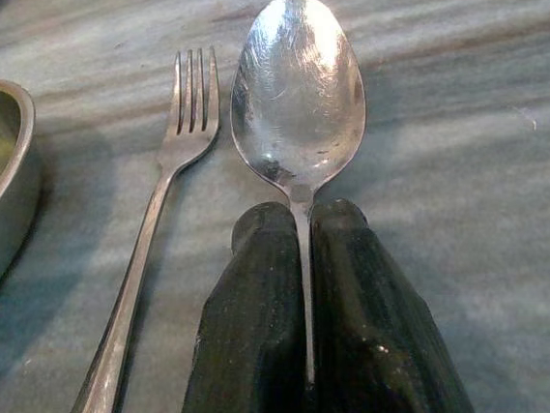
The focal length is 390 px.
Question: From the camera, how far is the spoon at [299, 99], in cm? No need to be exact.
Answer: 12

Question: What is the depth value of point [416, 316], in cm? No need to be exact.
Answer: 6

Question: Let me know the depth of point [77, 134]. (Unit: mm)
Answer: 167

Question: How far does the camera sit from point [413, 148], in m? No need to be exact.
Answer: 0.11

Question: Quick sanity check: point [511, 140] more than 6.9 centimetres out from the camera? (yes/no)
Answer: yes

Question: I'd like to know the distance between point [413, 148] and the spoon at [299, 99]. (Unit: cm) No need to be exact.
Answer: 4

